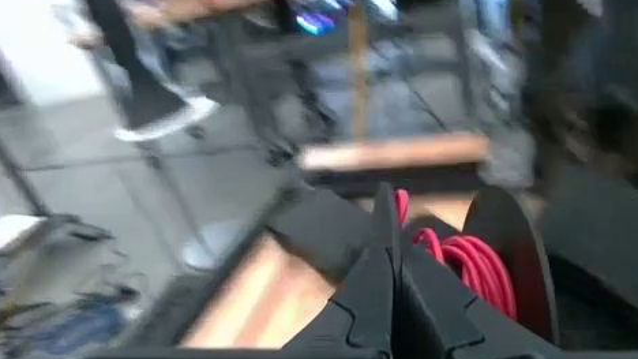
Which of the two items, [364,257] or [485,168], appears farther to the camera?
[485,168]

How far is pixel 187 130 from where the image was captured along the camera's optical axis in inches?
149.36

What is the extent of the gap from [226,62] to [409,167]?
2.086 metres

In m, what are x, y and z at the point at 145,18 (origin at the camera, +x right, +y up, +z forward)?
(-0.951, 0.884, 2.506)

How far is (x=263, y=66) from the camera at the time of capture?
2410 mm

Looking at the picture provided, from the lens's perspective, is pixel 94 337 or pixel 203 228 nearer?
pixel 94 337

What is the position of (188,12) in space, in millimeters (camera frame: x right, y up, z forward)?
(-673, 865, 2359)

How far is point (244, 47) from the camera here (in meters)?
2.428

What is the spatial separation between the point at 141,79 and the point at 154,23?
0.956 meters

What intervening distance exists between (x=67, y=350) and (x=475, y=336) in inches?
80.48

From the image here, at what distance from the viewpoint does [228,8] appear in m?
2.344

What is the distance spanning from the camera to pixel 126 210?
9.115 ft

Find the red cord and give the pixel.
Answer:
[404,204]

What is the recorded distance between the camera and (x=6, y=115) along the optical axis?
5.358 m

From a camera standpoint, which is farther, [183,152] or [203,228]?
[183,152]

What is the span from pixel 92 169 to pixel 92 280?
1.815 metres

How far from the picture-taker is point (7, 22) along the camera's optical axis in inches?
196.49

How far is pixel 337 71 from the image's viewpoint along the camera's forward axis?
8.626ft
